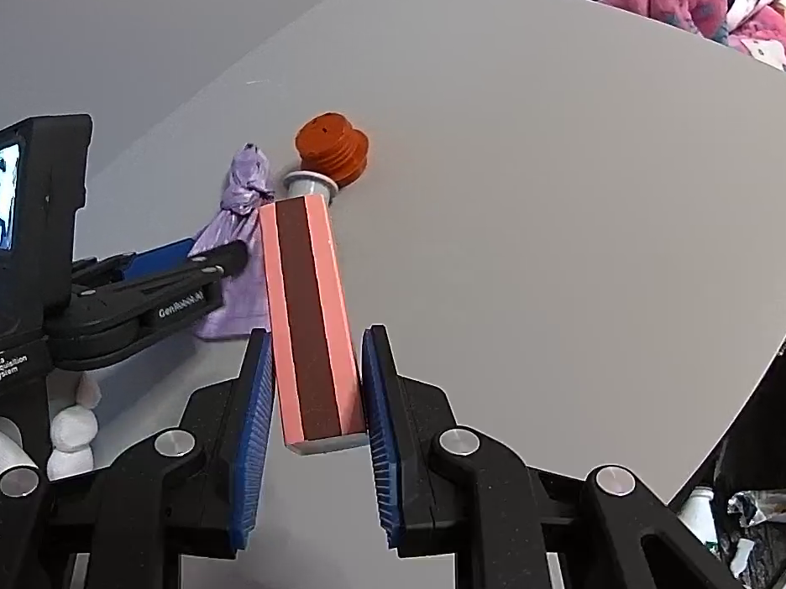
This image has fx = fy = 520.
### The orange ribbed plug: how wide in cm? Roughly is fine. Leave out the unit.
5

